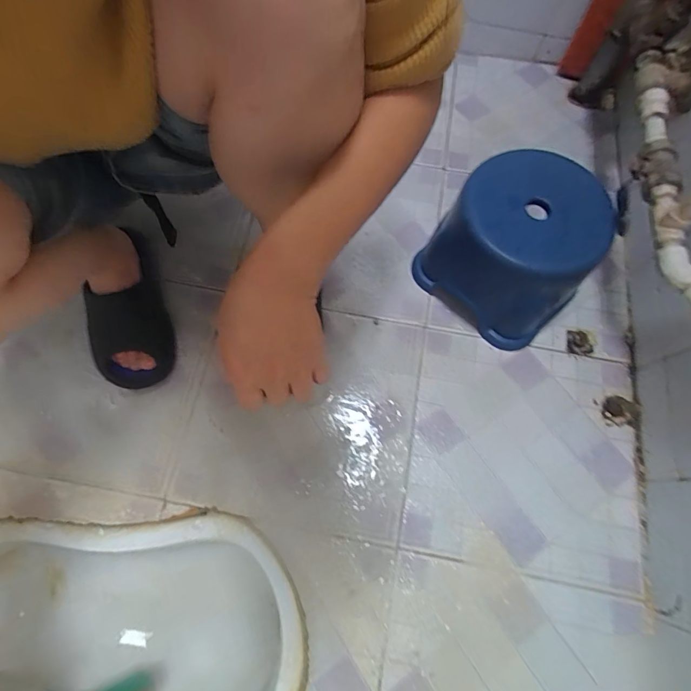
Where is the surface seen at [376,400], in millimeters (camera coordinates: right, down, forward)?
(42, 75, 545)

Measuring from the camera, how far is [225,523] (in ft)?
1.64

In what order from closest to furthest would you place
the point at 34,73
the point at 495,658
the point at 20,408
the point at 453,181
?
the point at 34,73
the point at 495,658
the point at 20,408
the point at 453,181

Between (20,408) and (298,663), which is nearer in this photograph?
(298,663)

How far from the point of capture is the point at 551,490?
50.4 cm

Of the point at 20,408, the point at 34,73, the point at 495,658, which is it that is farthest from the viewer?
the point at 20,408

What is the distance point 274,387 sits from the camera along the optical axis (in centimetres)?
30.7

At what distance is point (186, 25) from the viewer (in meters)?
0.20

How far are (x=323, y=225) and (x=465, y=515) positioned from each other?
1.310 ft

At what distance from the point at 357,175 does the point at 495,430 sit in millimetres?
381

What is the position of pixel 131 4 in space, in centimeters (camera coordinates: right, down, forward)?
(-10.4, -16.6, 19.5)

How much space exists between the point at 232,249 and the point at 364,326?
243mm

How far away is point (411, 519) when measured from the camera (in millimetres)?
495

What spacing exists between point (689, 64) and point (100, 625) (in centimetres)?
107.3

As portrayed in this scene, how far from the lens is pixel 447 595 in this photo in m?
0.47

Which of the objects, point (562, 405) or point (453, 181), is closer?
point (562, 405)

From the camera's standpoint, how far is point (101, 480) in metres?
0.51

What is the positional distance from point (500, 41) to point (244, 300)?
2.708ft

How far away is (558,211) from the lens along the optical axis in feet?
1.63

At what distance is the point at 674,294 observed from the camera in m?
0.46

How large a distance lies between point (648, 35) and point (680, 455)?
0.55 meters

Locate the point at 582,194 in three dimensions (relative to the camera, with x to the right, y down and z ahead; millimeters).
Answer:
(295, -188, 501)

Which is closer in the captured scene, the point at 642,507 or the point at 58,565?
the point at 642,507
